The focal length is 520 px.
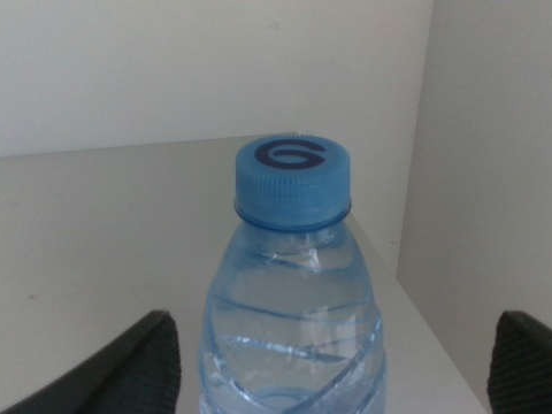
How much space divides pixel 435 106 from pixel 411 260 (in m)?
0.22

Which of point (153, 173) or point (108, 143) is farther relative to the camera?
point (108, 143)

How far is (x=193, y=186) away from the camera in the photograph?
468 millimetres

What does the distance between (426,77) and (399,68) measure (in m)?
0.04

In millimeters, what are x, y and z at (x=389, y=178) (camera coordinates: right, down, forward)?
(144, -36, 656)

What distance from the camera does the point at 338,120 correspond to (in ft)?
1.94

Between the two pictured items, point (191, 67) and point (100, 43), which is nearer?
point (100, 43)

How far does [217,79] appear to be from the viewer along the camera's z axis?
1.744 ft

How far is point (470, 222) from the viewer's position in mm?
536

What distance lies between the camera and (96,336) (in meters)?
0.31

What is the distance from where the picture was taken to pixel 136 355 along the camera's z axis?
0.10m

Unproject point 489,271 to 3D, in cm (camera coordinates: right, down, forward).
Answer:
(21.5, 6.6, 51.4)

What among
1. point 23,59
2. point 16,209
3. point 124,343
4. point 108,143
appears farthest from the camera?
point 108,143

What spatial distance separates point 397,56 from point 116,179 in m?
0.32

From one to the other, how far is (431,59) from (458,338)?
31.9 centimetres

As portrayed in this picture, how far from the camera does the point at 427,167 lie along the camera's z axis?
0.61 m

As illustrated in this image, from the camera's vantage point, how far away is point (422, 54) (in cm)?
57.7
